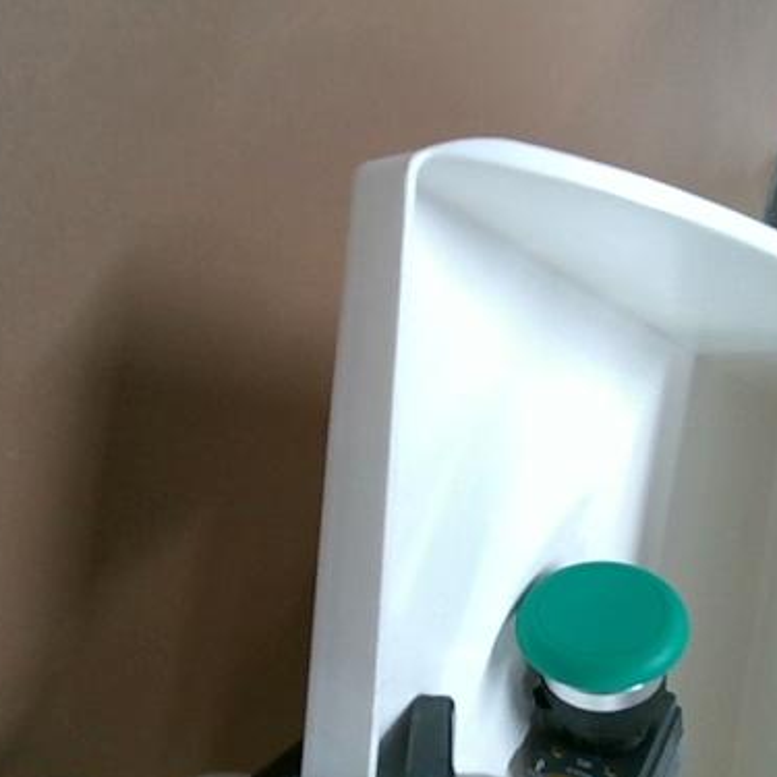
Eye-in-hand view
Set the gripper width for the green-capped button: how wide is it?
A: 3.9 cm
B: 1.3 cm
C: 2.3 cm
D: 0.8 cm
A
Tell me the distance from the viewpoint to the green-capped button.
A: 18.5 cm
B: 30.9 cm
A
